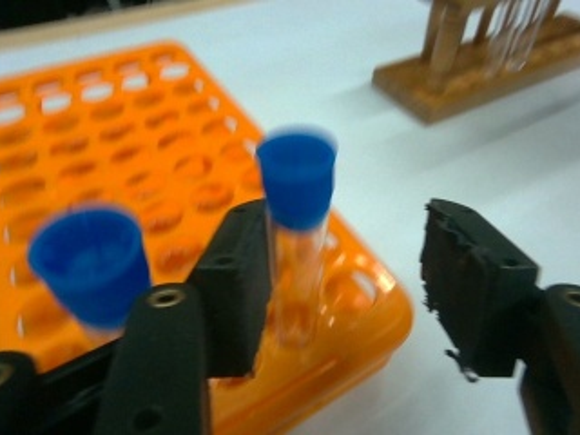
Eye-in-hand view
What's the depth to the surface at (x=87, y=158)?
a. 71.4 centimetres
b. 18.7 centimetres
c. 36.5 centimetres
b
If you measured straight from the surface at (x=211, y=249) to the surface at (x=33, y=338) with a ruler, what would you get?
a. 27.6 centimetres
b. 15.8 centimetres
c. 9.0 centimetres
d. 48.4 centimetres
c
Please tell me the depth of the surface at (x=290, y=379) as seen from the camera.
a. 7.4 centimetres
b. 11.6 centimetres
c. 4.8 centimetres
b
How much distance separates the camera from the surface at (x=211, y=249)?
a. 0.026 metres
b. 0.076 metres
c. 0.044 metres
b
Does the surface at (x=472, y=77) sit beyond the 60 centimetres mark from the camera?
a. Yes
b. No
b
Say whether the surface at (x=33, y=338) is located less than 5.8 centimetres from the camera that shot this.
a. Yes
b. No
b
